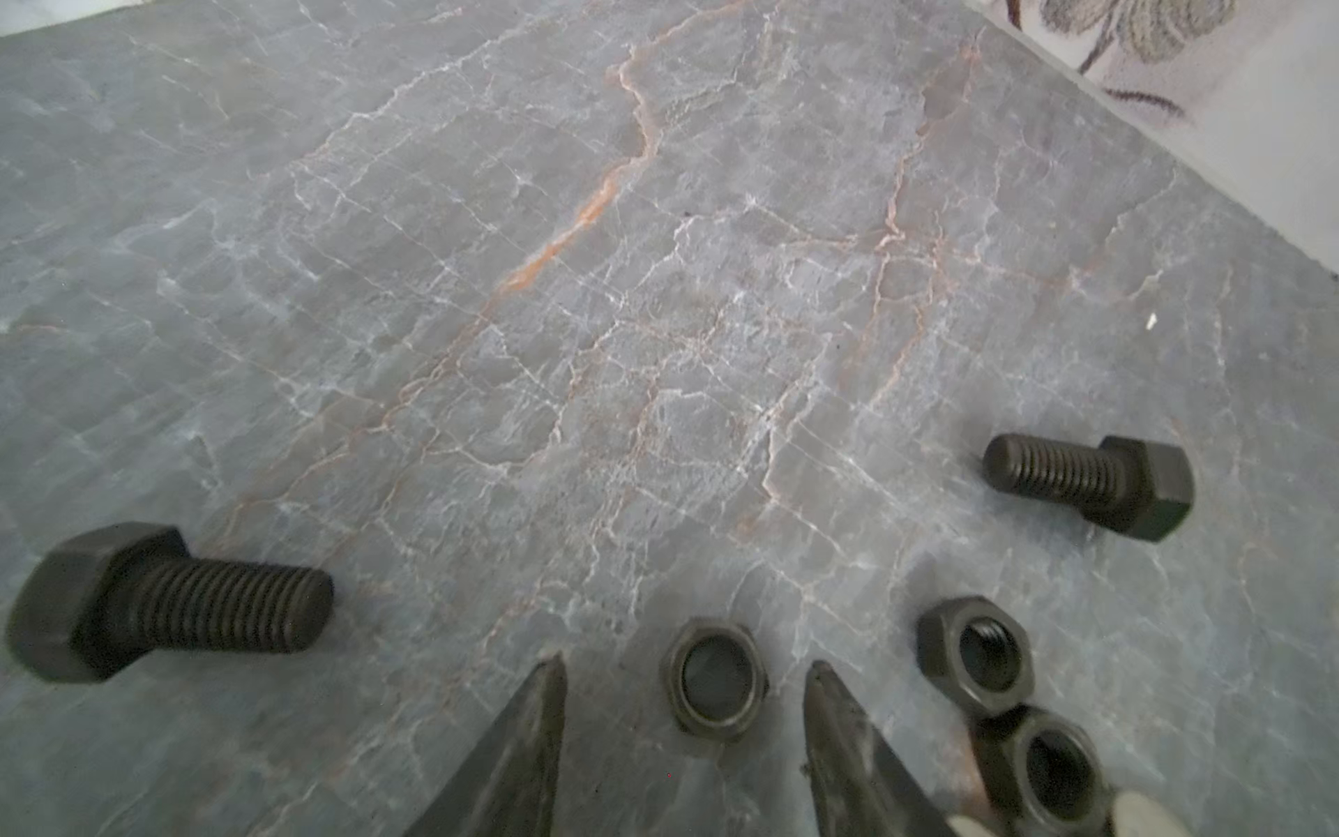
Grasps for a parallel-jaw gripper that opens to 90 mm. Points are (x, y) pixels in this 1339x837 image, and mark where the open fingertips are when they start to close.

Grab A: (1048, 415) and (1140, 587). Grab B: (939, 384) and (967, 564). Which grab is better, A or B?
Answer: A

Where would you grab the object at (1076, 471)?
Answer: [[1041, 405], [1075, 580]]

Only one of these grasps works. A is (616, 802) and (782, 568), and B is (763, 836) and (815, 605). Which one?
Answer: A

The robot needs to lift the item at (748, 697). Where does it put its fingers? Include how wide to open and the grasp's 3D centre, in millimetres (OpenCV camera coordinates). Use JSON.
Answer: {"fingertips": [[676, 798], [737, 573]], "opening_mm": 44, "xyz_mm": [6, 55, 104]}

